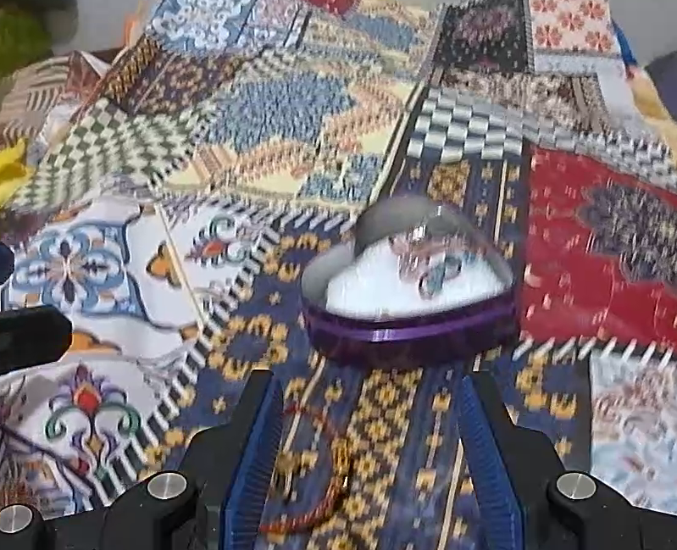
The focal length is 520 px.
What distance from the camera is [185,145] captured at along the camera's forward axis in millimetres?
430

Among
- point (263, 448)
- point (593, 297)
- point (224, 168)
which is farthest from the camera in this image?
point (224, 168)

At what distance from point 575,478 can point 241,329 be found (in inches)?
8.47

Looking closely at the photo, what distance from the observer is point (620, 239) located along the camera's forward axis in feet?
0.895

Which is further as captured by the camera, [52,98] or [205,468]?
[52,98]

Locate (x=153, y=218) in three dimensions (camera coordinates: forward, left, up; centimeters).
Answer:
(35.0, 12.9, 3.9)

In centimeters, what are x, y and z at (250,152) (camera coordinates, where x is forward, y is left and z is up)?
(38.4, 6.7, 9.1)

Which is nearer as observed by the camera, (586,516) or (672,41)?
(586,516)

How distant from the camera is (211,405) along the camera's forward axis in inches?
9.40

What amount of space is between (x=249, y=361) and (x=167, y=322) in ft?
0.195

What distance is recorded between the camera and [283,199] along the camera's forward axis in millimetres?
352

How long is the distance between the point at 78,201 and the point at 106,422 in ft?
0.624

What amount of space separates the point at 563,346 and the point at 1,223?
1.458 ft

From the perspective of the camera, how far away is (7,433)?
0.202m

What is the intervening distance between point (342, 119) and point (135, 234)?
0.595 ft

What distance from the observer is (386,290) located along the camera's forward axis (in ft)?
0.832

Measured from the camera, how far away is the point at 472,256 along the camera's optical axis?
0.257m

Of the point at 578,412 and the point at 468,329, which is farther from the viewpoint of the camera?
the point at 468,329

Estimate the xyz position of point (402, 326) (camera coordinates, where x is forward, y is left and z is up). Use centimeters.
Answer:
(22.0, -2.7, -2.2)

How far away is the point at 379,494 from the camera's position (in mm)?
193

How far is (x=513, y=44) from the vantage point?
653 millimetres

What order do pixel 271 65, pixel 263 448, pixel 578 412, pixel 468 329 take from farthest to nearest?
pixel 271 65, pixel 468 329, pixel 578 412, pixel 263 448

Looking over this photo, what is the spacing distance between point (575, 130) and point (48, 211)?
497mm
